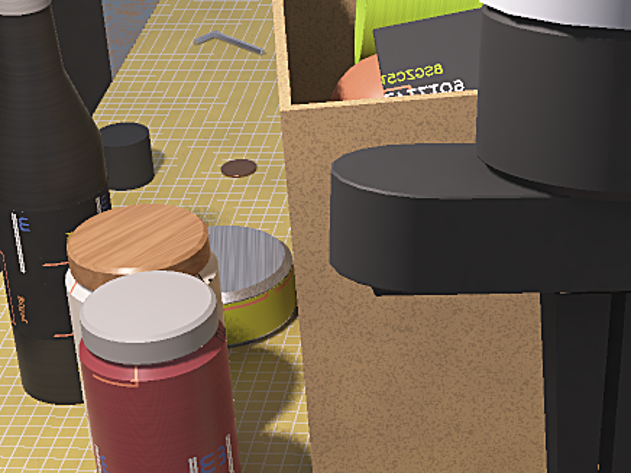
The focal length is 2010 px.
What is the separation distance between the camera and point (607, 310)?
51.0cm

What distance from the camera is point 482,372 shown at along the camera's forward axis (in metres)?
0.903

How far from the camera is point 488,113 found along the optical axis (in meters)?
0.493

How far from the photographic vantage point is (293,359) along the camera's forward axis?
1.079 meters

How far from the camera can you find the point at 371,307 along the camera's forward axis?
88.4 cm

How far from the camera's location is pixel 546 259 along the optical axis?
0.486 meters

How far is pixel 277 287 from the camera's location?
3.577ft
